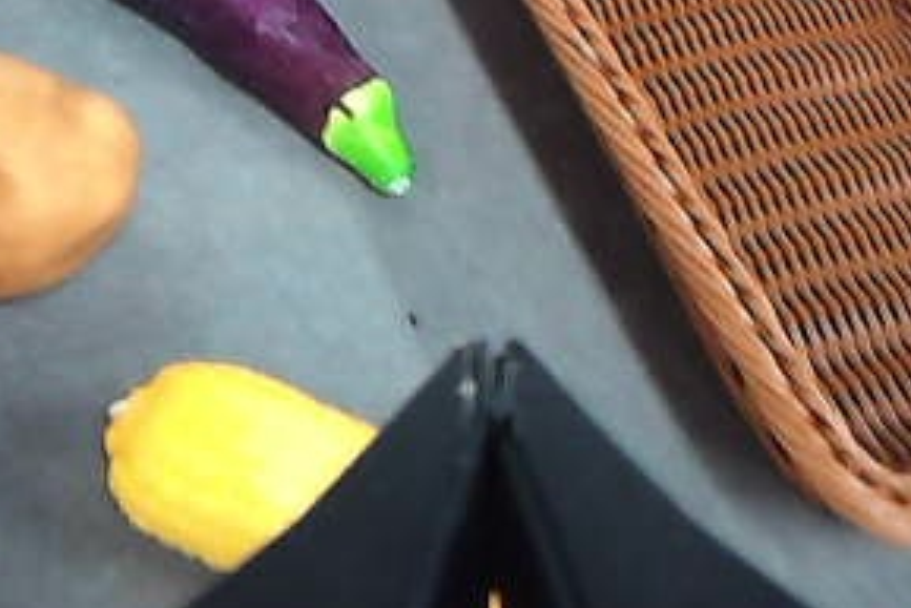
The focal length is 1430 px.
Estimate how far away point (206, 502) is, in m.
0.316
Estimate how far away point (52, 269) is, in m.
0.360
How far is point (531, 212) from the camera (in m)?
0.436
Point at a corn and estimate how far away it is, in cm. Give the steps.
Location: (231, 464)
Endpoints: (178, 550), (266, 375)
Size in pixels = √((266 − 178)² + (550 − 375)²) = 196 px
Real size ≈ 4.2 cm
Distance = focal length × real size / size in pixels = 1430 × 4.2 / 196 = 30.6 cm
